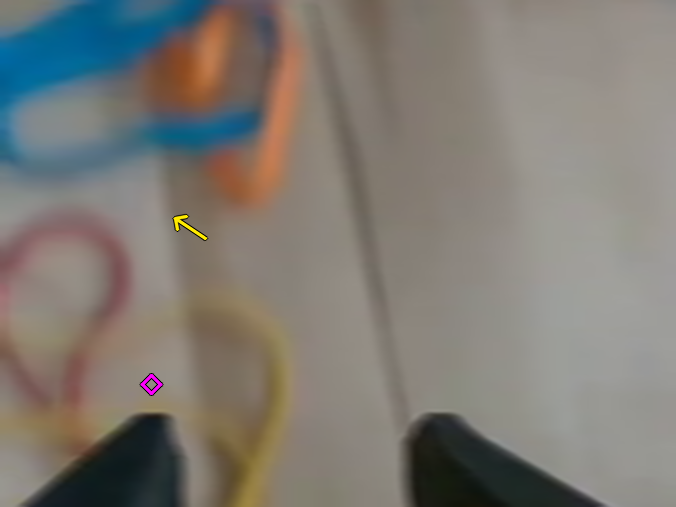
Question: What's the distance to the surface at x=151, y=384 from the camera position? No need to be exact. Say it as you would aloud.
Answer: Nineteen centimetres

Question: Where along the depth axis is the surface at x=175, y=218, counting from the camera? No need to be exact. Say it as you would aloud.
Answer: Twenty centimetres

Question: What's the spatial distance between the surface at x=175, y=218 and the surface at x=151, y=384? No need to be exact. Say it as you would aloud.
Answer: Four centimetres

